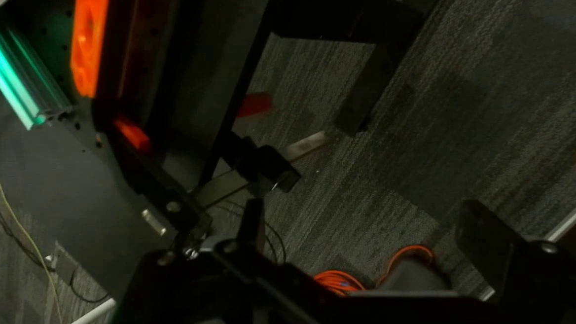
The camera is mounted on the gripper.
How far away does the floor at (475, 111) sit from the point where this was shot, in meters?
Somewhere near 0.897 m.
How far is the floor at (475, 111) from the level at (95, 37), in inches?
That's roughly 35.6 in.
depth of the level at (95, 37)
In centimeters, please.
It's about 20.3 cm away.
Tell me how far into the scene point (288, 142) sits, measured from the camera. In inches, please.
Close to 46.8 in.
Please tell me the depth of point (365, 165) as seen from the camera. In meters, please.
I'd estimate 1.074 m.
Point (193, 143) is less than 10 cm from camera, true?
no
